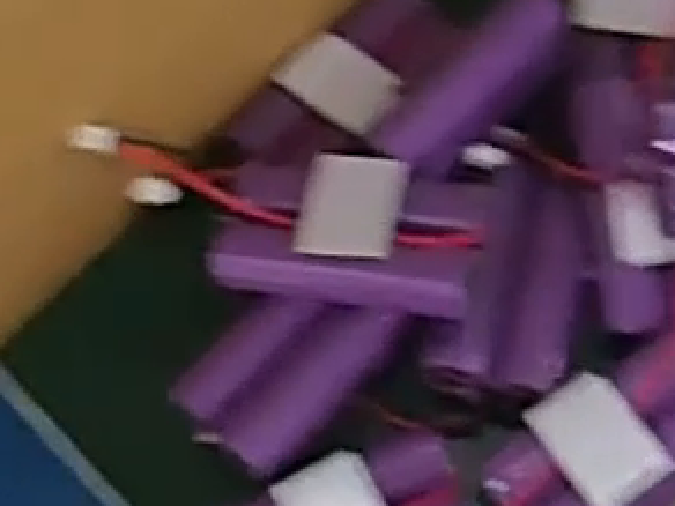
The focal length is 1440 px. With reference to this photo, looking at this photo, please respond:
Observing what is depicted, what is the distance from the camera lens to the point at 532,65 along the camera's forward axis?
0.392 m

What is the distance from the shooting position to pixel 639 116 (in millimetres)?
360

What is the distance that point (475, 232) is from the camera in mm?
357

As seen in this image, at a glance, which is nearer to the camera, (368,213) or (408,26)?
(368,213)

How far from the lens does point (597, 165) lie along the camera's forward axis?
14.28 inches

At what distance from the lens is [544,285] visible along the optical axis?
1.214 ft

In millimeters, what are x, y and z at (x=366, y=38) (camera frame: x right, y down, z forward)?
(8, -60, 402)

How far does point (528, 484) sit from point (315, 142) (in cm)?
11.0

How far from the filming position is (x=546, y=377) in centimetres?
35.6

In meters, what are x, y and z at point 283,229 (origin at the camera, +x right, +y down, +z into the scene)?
(-0.013, -0.006, 0.358)

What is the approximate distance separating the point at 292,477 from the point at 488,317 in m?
0.063

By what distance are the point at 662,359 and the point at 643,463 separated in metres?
0.028

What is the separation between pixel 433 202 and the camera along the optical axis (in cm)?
36.3

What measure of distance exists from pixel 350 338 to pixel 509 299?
1.66 inches

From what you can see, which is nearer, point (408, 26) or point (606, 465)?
point (606, 465)

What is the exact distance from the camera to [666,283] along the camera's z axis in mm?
362

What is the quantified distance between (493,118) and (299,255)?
7.3 centimetres

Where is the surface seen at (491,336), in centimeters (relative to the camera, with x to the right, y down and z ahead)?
(3.9, 2.1, 36.2)

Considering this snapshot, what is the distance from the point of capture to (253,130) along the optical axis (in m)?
0.395

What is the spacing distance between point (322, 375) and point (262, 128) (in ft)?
0.240
